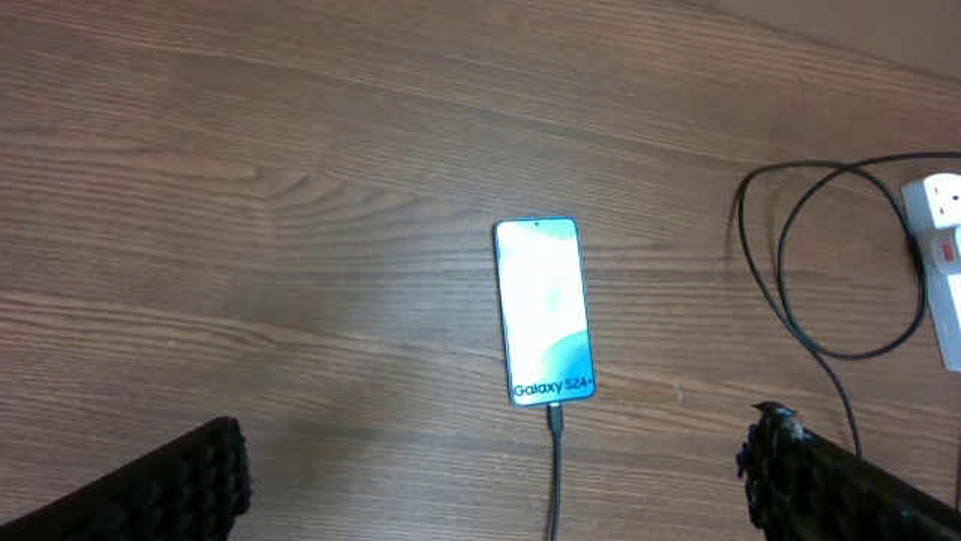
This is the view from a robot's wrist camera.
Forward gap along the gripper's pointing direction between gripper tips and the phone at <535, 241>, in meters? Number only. 0.319
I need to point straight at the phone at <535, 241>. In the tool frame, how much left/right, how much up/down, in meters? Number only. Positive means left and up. [-0.046, -0.090]
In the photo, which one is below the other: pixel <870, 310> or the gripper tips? the gripper tips
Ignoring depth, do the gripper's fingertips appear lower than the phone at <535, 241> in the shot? yes
